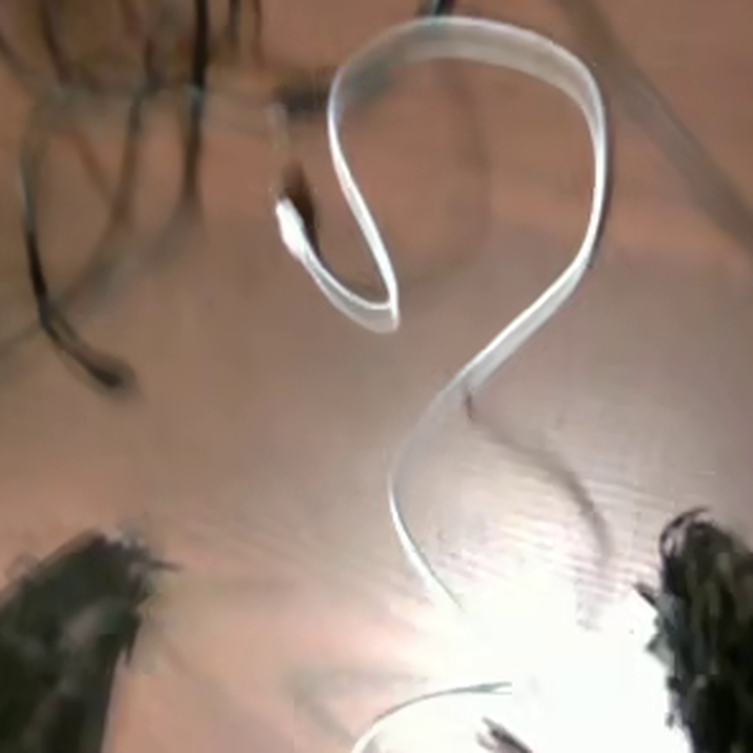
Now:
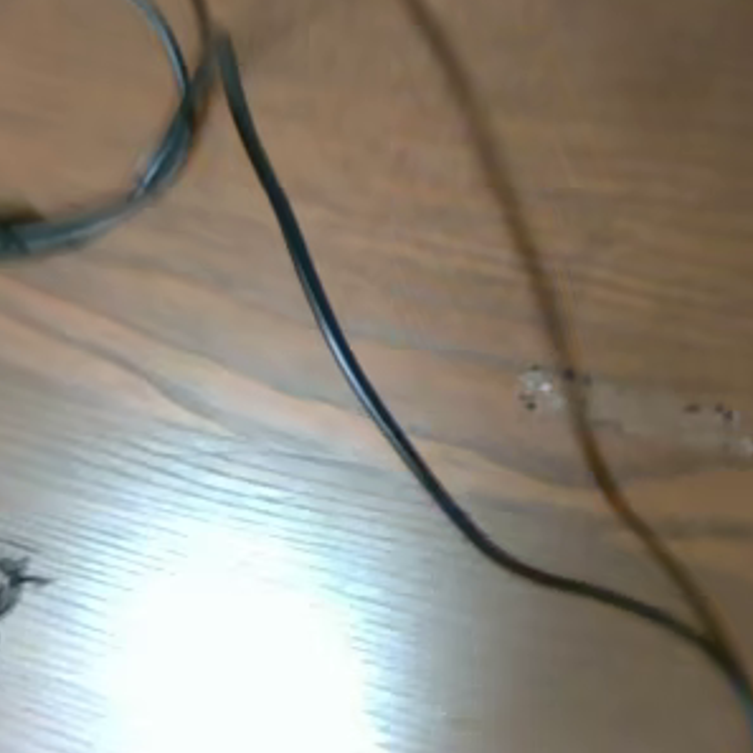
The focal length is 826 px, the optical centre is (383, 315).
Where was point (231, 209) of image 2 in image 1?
[499, 27]
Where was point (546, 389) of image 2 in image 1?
out of view
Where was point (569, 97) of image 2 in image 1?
out of view
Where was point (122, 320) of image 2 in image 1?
[410, 146]
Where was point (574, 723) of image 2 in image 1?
out of view
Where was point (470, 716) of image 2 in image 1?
out of view
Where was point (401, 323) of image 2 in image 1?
[667, 102]
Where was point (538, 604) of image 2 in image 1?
out of view
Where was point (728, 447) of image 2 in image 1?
out of view
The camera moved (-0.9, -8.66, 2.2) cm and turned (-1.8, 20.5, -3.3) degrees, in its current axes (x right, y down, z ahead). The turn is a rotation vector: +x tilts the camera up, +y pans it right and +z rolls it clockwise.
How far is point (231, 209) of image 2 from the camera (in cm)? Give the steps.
Same point in image 1: (499, 27)
Lens distortion: small
Without the rotation = (499, 27) rotated by (1.8, -20.5, 3.3) degrees = (217, -7)
Disparity in y = -7 − 209 = -216 px
Pixels from centre = -7 − 315 = -322 px
Depth = (focal length × move down − pixels from centre × move ahead) / disparity = (826 × (-8.66) − (-322) × 2.2) / (-216) = (-7153.16 − (-708.4)) / (-216) = -6444.76 / (-216) = 29.8 cm
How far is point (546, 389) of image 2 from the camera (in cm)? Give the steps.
Same point in image 1: out of view, so can't triangulate
Estimated depth ≈ 28.6 cm
